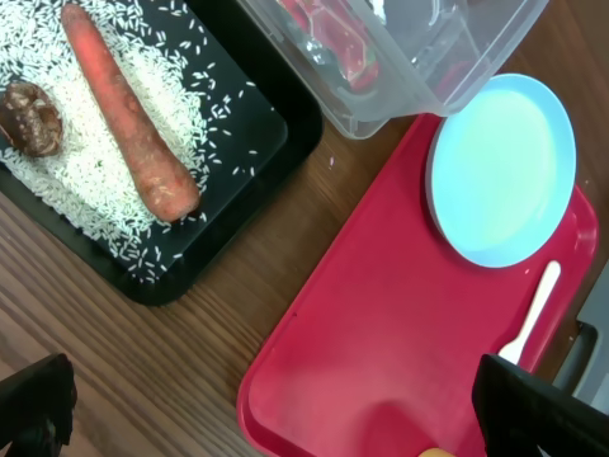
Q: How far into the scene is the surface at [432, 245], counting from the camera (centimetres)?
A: 40.7
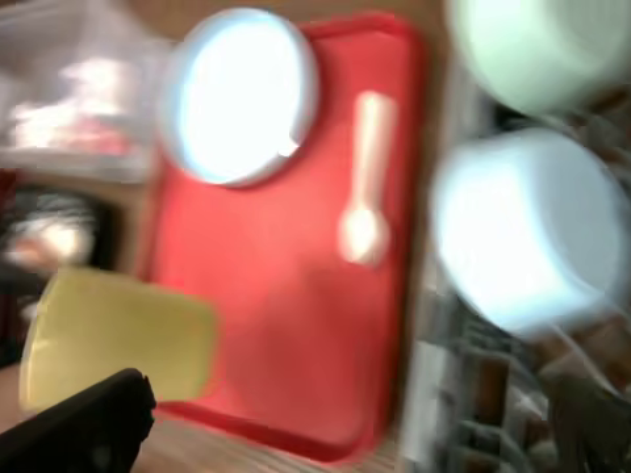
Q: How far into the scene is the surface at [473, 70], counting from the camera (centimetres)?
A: 25.7
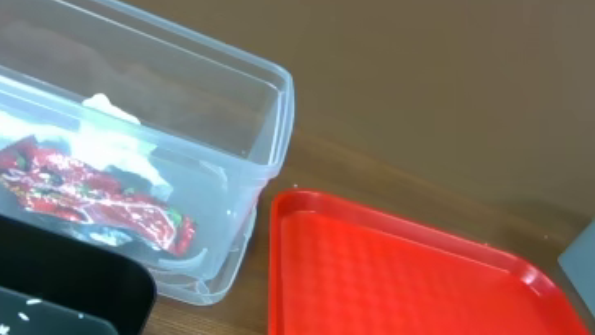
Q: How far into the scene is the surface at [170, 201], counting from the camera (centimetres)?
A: 31.1
